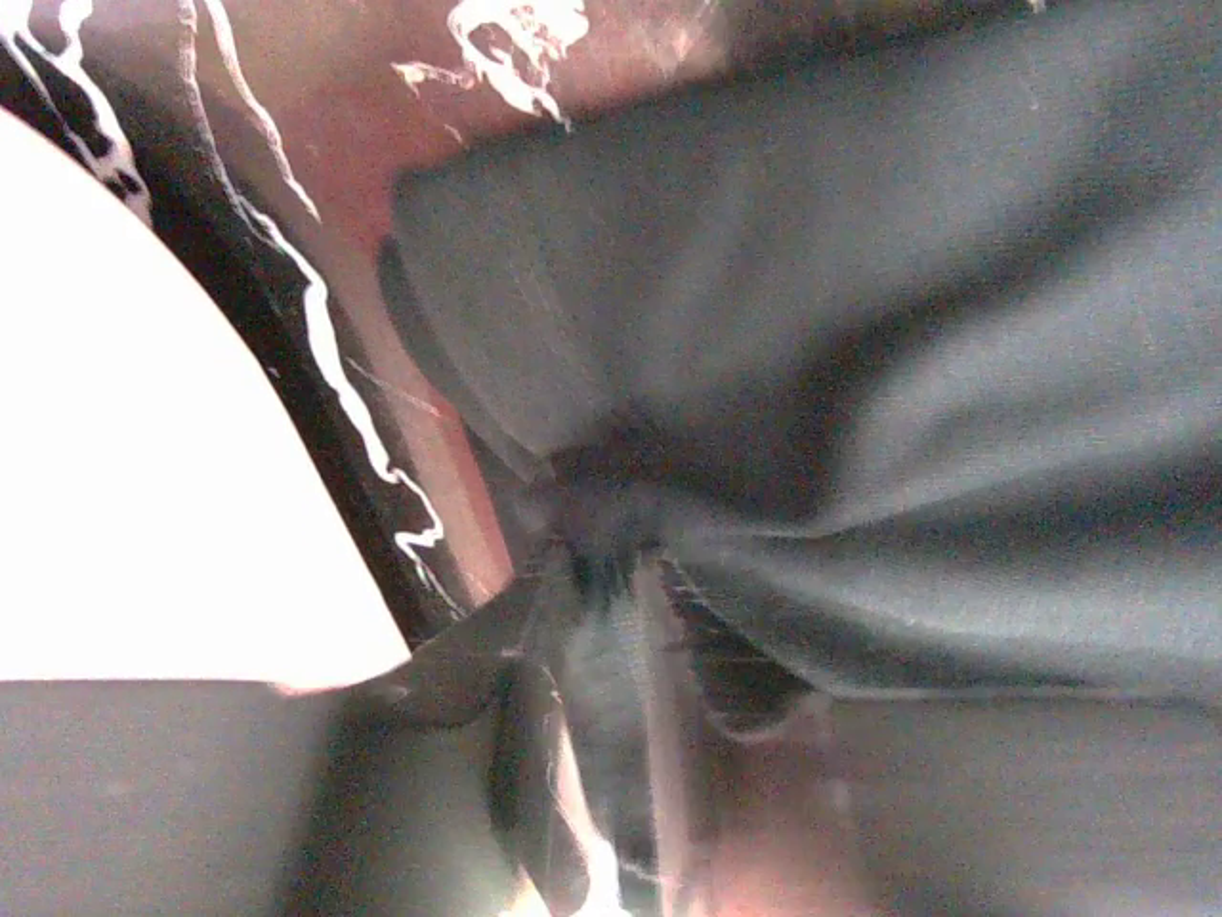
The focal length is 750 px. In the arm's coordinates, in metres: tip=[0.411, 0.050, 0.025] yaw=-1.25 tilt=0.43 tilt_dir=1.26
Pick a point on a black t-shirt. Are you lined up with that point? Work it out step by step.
Black t-shirt: at (917, 383)
Going straight down, the gripper lands at: (616, 541)
Offset right in the picture: about 0.049 m
Offset up in the picture: about 0.048 m
Picture right, in the arm's axes = (cos(yaw), sin(yaw)) = (cos(-1.25), sin(-1.25)) = (0.315, -0.949)
Picture up, in the arm's axes = (-sin(yaw), cos(yaw)) = (0.949, 0.315)
Move = offset right * picture right + offset up * picture up = 0.049 * (0.315, -0.949) + 0.048 * (0.949, 0.315) = (0.061, -0.031) m
New position = tip + move = (0.411, 0.050) + (0.061, -0.031) = (0.472, 0.019) m
Distance to move = sqrt(0.061^2 + (-0.031)^2) = 0.068 m
Lined up (within 0.02 m)? 0.068 >= 0.02, so no
